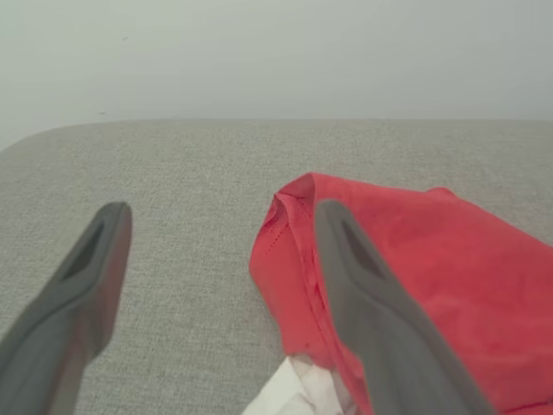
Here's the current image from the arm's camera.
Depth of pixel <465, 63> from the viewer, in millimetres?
579 millimetres.
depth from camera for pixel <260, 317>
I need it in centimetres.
24.9 centimetres from the camera.
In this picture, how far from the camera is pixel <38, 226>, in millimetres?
I'd say 327 millimetres.
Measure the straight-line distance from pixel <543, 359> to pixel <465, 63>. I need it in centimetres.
About 48.3 centimetres apart.
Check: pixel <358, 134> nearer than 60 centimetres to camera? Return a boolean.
true
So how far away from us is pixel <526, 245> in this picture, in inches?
The camera is 9.2 inches from pixel <526, 245>.
